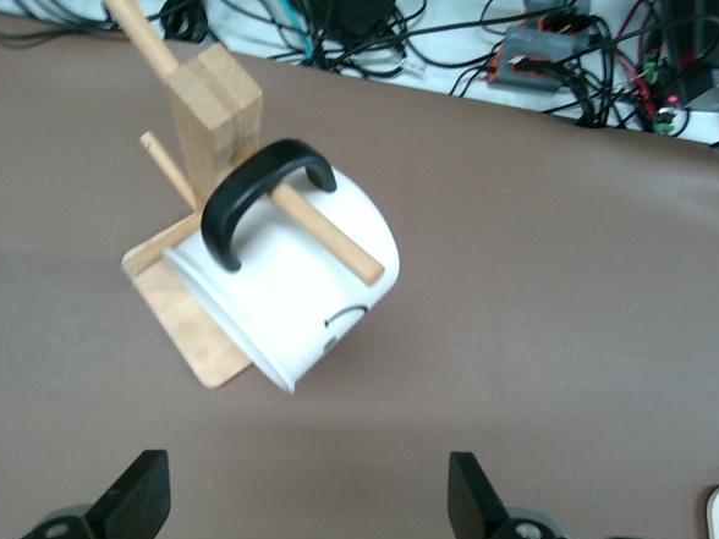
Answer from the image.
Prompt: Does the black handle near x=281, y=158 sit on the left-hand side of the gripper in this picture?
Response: yep

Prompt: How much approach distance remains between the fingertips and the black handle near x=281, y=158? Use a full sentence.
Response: Along where the gripper points, the separation between its tips and the black handle near x=281, y=158 is 2.9 centimetres.

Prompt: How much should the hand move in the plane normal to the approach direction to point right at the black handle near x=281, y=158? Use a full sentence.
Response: The sideways and vertical offset from the gripper's axis to the black handle near x=281, y=158 is 1.2 centimetres left and 11.5 centimetres up.

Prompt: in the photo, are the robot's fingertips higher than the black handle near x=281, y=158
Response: Nope.

